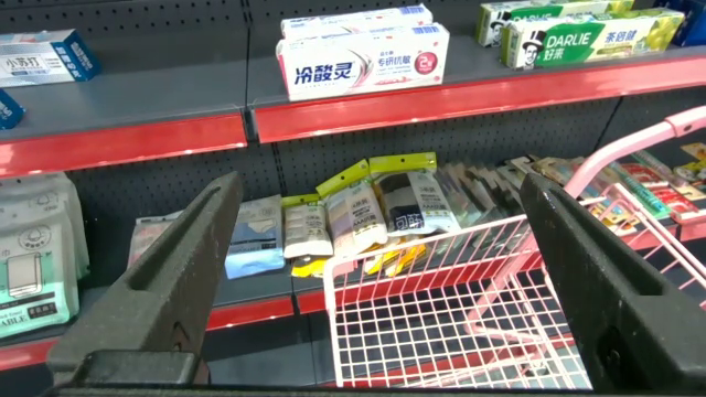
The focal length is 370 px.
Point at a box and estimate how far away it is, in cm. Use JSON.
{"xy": [45, 56], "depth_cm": 45.7}
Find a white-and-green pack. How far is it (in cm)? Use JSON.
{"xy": [545, 42], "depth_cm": 46.1}
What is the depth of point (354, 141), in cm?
84.3
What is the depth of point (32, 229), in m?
0.70
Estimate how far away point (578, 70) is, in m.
0.48
